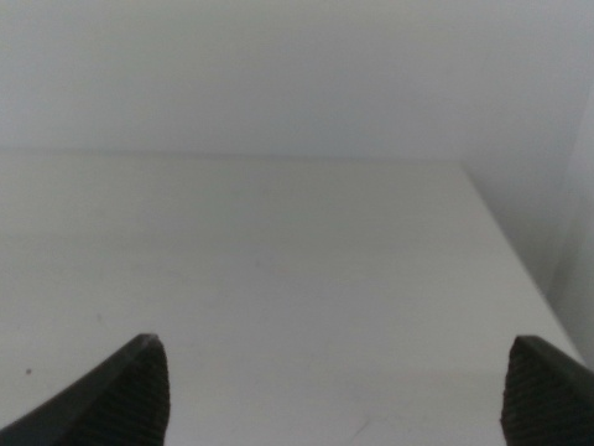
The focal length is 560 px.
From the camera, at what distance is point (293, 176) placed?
603 millimetres

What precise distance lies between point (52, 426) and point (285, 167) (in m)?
0.55

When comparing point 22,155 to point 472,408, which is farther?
point 22,155

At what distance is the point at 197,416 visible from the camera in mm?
329

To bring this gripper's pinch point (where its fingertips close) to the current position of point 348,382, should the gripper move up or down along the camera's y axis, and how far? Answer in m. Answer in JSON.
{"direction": "down", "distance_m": 0.070}

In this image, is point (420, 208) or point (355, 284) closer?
point (355, 284)

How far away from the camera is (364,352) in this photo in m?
0.38

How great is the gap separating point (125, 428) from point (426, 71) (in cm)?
58.6

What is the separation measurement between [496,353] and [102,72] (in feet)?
1.61

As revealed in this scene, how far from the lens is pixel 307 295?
1.412 feet

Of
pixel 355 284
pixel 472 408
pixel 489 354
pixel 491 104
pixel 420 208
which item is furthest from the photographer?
pixel 491 104

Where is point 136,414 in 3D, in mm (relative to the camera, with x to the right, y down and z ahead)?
(-28, 33, 98)

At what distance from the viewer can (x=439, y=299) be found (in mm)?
437

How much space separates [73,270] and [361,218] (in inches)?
10.18

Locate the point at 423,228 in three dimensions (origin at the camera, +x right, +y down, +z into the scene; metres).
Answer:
(0.120, 0.005, 0.529)

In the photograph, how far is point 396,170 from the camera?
2.074 feet

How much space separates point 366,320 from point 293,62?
323 millimetres

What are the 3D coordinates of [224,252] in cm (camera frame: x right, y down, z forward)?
(-6.1, 2.5, 47.3)

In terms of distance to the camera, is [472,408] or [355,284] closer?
[472,408]

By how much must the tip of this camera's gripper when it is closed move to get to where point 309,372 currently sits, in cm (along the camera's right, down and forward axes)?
(-0.1, 6.5, 24.5)

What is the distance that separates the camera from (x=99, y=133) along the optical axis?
0.66 meters

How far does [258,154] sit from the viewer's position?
66.4cm

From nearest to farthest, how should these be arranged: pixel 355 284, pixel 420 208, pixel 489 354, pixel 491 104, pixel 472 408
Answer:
pixel 472 408, pixel 489 354, pixel 355 284, pixel 420 208, pixel 491 104

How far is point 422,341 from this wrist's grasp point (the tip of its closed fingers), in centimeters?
29.2

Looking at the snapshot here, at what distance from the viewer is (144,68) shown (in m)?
0.62

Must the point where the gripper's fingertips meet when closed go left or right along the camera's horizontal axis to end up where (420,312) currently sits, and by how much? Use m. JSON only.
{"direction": "right", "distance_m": 0.084}

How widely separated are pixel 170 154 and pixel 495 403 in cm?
42.6
